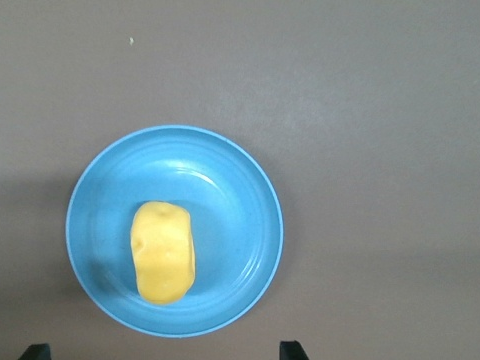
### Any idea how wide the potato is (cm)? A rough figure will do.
5 cm

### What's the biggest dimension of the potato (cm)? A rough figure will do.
9 cm

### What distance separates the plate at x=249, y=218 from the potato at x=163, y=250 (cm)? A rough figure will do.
9 cm

